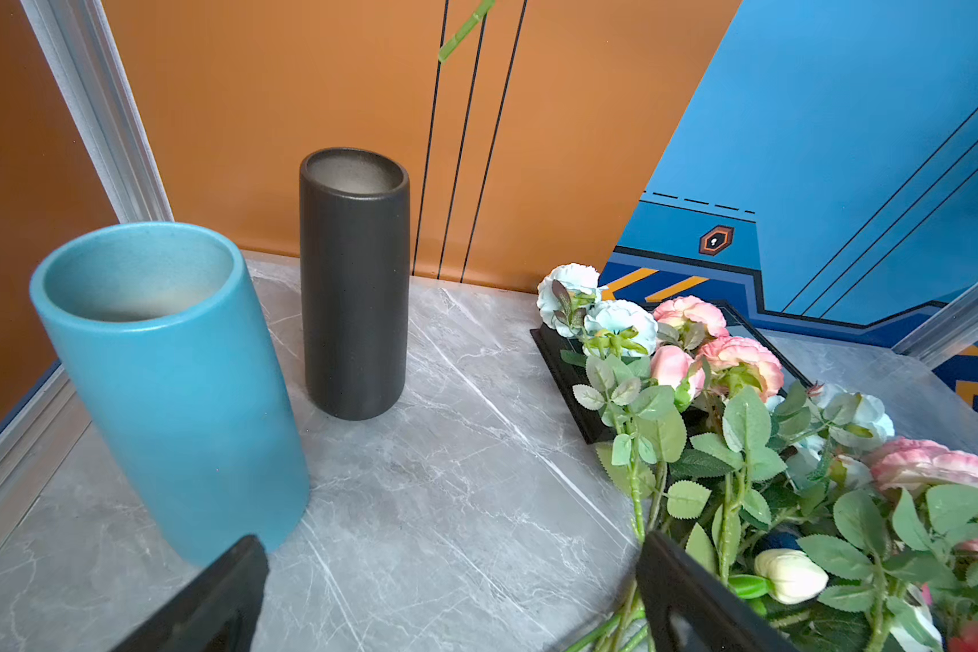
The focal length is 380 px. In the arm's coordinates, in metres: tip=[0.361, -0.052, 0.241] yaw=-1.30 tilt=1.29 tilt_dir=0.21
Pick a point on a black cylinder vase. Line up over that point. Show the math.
Black cylinder vase: pixel (353, 284)
Going straight down, the gripper lands: below the image
Gap right in the image: about -0.057 m
Gap up in the image: about 0.182 m
Image right, in the arm's axes = (cos(yaw), sin(yaw)) = (cos(-1.30), sin(-1.30)) = (0.267, -0.964)
Image up, in the arm's axes = (-sin(yaw), cos(yaw)) = (0.964, 0.267)
Move = gap right * image right + gap up * image up = -0.057 * (0.267, -0.964) + 0.182 * (0.964, 0.267) = (0.160, 0.104) m
Goal = tip + move = (0.361, -0.052) + (0.160, 0.104) = (0.521, 0.052) m
Length of the move = sqrt(0.160^2 + 0.104^2) = 0.191 m
Lined up already (within 0.02 m)? 0.191 >= 0.02, so no
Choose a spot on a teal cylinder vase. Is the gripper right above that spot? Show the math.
Teal cylinder vase: pixel (173, 386)
Going straight down, the gripper lands: below the image
Gap right in the image: about -0.107 m
Gap up in the image: about 0.065 m
Image right, in the arm's axes = (cos(yaw), sin(yaw)) = (cos(-1.30), sin(-1.30)) = (0.267, -0.964)
Image up, in the arm's axes = (-sin(yaw), cos(yaw)) = (0.964, 0.267)
Move = gap right * image right + gap up * image up = -0.107 * (0.267, -0.964) + 0.065 * (0.964, 0.267) = (0.034, 0.121) m
Goal = tip + move = (0.361, -0.052) + (0.034, 0.121) = (0.395, 0.069) m
Length of the move = sqrt(0.034^2 + 0.121^2) = 0.126 m
Lined up (within 0.02 m)? 0.126 >= 0.02, so no
